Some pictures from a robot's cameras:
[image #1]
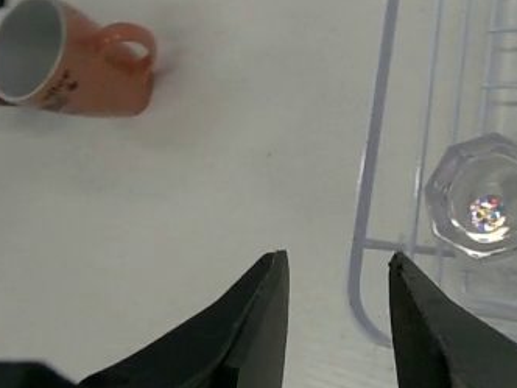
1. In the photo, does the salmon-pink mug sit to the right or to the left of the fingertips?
Left.
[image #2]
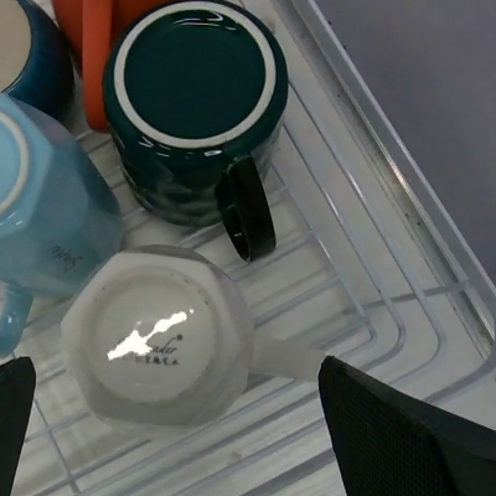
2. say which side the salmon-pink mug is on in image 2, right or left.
Left.
